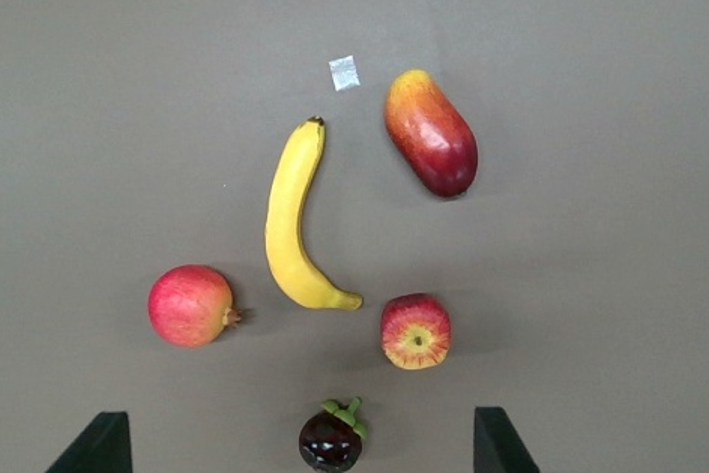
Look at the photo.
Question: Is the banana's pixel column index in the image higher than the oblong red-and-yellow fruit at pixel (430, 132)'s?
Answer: no

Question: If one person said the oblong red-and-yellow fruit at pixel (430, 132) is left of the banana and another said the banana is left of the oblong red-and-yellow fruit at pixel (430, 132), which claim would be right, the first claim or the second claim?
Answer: the second claim

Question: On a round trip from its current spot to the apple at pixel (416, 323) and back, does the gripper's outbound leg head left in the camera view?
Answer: no

